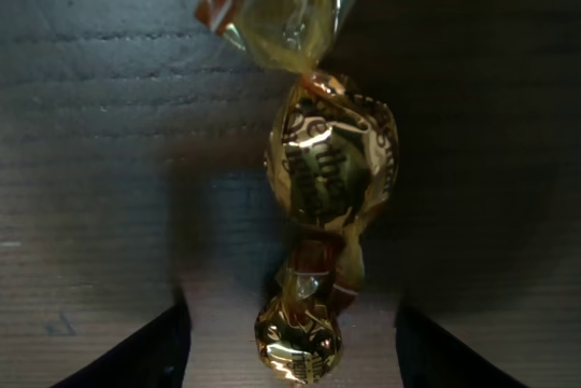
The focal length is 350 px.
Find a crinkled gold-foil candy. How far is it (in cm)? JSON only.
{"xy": [331, 154], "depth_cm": 5.6}
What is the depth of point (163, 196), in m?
0.075
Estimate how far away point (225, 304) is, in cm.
9.5
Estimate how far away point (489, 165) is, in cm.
7.2
